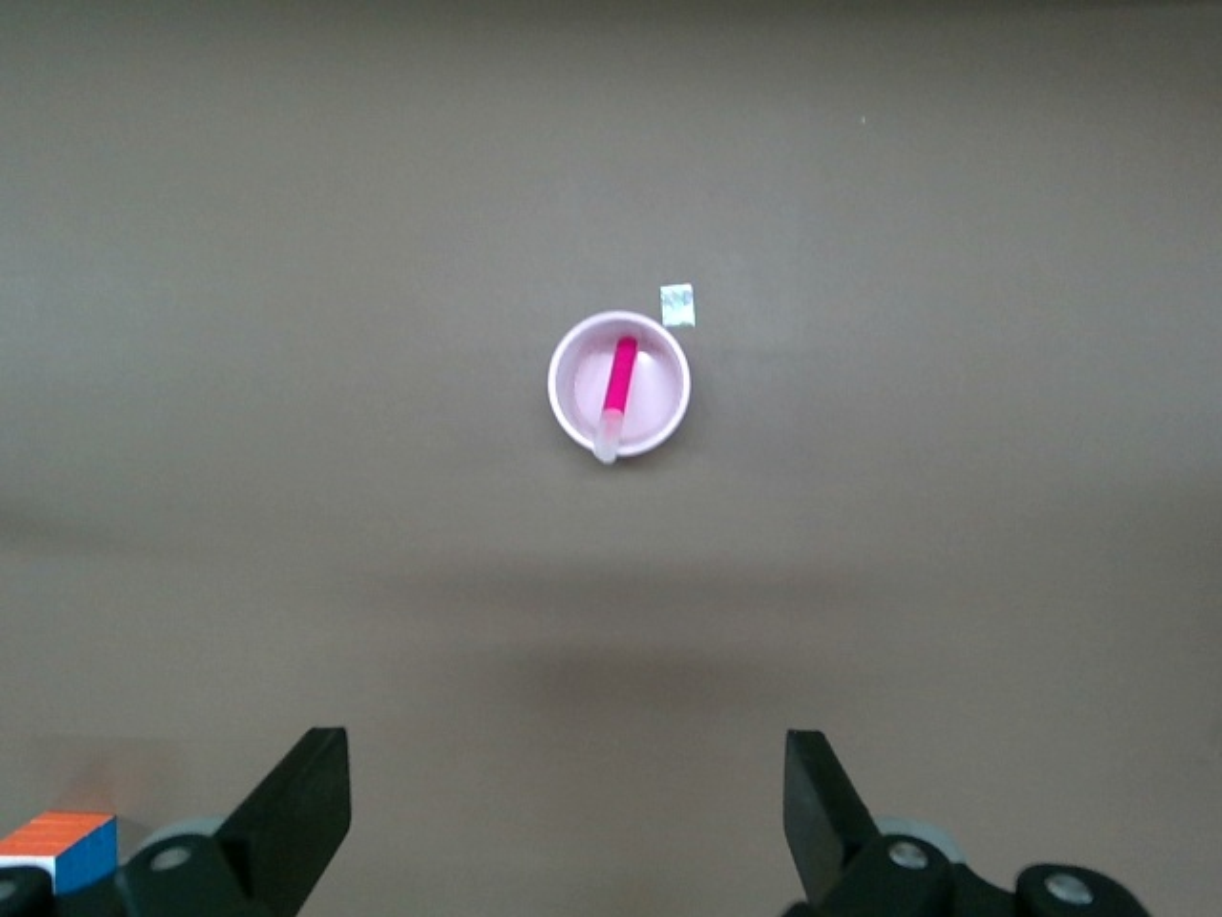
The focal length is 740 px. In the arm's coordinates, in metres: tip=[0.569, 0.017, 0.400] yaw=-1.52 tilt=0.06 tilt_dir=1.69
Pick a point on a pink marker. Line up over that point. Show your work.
Pink marker: pixel (625, 348)
Where the gripper would land: (638, 498)
Offset right in the image ≈ -0.006 m
Offset up in the image ≈ 0.112 m
Image right, in the arm's axes = (cos(yaw), sin(yaw)) = (cos(-1.52), sin(-1.52)) = (0.051, -0.999)
Image up, in the arm's axes = (-sin(yaw), cos(yaw)) = (0.999, 0.051)
Move = offset right * image right + offset up * image up = -0.006 * (0.051, -0.999) + 0.112 * (0.999, 0.051) = (0.112, 0.012) m
Goal = tip + move = (0.569, 0.017) + (0.112, 0.012) = (0.681, 0.029) m
Length of the move = sqrt(0.112^2 + 0.012^2) = 0.113 m
Lined up before moving (within 0.02 m)? 0.113 >= 0.02, so no
